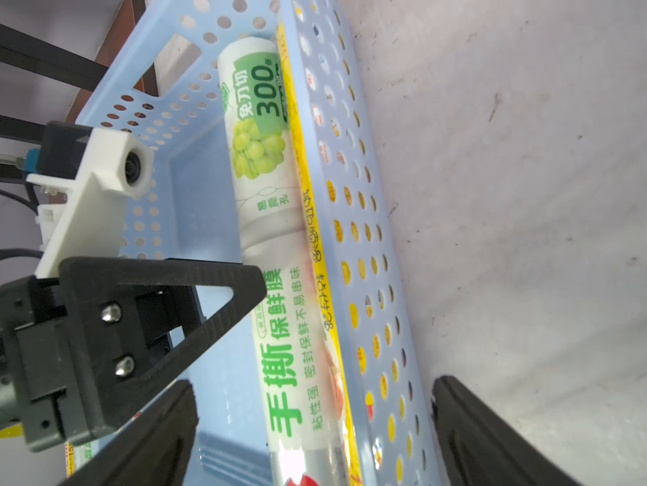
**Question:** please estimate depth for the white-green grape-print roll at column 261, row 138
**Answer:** 15.9 cm, roughly.

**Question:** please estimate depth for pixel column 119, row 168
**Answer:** 15.3 cm, roughly.

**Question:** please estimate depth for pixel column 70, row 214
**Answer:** 14.1 cm, roughly.

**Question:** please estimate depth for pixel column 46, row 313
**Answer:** 11.8 cm, roughly.

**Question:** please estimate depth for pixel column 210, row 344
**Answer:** 12.9 cm, roughly.

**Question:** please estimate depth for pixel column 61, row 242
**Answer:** 13.8 cm, roughly.

